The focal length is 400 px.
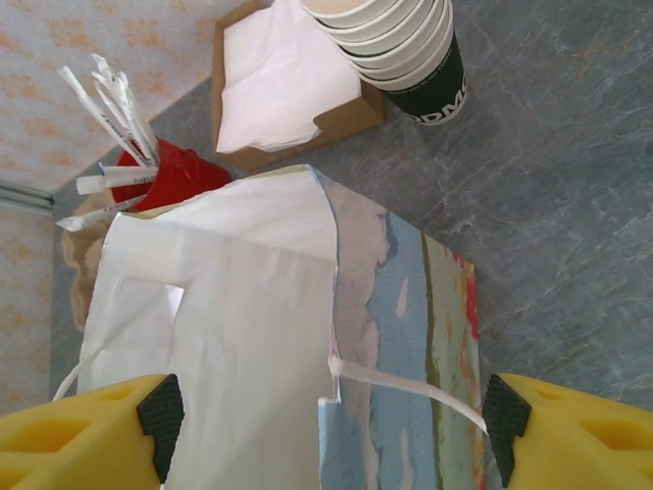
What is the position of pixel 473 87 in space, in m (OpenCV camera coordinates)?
(0.142, -0.153, 0.394)

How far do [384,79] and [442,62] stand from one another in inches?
1.89

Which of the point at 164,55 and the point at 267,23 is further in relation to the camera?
the point at 164,55

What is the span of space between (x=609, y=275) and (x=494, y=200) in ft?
0.35

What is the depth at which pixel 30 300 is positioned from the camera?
2.599 ft

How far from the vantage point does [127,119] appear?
1.334 feet

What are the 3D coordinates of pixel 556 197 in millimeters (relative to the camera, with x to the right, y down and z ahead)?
(192, -37, 336)

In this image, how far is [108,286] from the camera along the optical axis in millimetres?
196

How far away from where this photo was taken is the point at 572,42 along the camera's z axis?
353 millimetres

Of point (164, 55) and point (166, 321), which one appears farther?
point (164, 55)

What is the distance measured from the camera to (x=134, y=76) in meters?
0.62

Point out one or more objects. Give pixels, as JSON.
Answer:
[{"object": "thin handle", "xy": [408, 388]}]

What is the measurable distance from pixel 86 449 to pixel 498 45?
0.45 m

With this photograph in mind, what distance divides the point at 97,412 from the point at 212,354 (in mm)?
161

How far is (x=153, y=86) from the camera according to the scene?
0.65 metres

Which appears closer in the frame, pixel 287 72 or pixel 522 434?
pixel 522 434

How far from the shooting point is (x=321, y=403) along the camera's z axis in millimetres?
124

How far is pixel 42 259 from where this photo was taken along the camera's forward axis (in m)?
0.84
